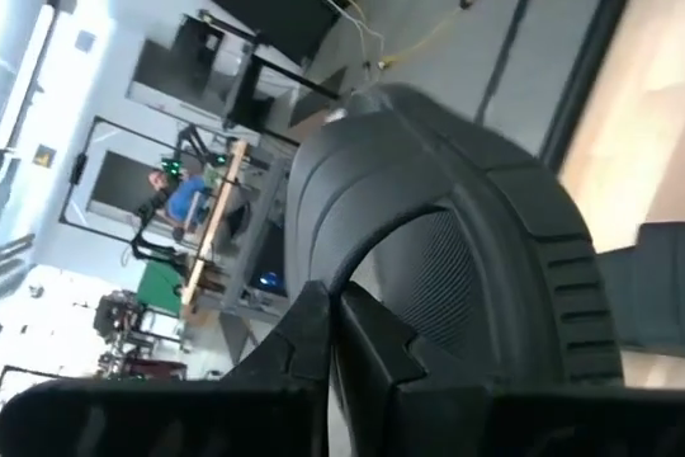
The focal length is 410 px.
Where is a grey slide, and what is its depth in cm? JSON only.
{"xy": [415, 189], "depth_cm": 11.1}
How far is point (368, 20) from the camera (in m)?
3.997
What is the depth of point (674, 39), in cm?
38.7
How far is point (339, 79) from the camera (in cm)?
422.1
